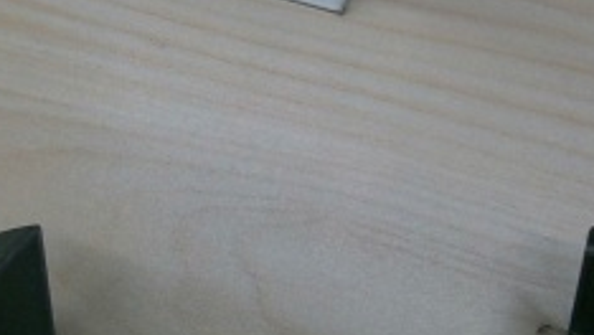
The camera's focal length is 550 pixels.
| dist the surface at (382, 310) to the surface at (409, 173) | 1.2 inches |
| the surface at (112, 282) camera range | 3.9 inches |
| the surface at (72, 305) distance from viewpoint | 3.8 inches |
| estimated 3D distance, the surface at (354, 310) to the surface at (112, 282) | 1.8 inches |
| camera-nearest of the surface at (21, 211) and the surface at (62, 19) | the surface at (21, 211) |
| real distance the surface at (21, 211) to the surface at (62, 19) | 2.1 inches |
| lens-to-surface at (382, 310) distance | 3.9 inches |
